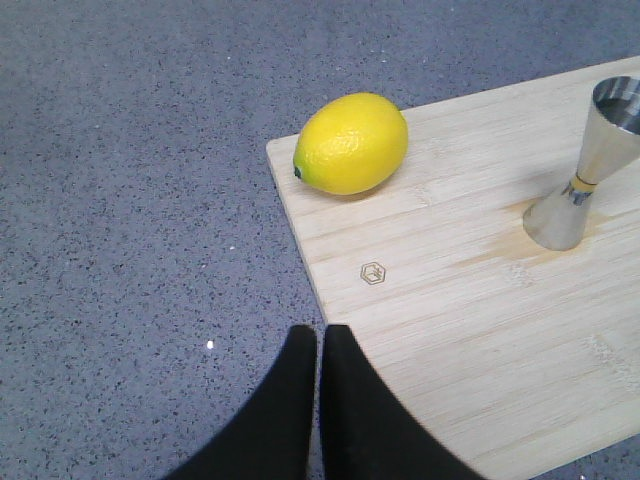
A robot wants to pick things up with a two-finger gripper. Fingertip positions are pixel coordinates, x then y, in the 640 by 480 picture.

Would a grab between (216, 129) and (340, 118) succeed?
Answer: No

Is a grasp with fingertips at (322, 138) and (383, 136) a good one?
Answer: No

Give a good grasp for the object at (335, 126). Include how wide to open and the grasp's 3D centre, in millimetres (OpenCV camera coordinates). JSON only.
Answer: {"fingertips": [[285, 157], [414, 151]], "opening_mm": 90, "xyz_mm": [21, -46, 342]}

